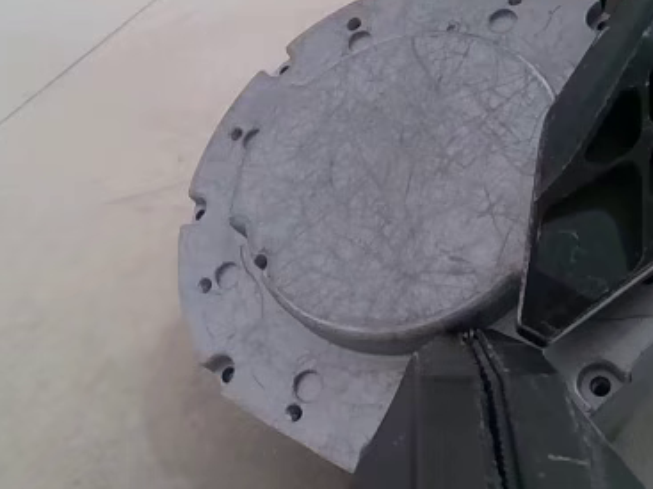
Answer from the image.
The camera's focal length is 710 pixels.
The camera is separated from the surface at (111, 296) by 7.2 inches.
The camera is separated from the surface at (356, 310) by 4.4 inches.
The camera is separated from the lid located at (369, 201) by 4.8 inches.
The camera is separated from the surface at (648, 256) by 3.4 inches.
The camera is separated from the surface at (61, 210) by 8.7 inches.
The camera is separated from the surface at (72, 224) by 8.4 inches.
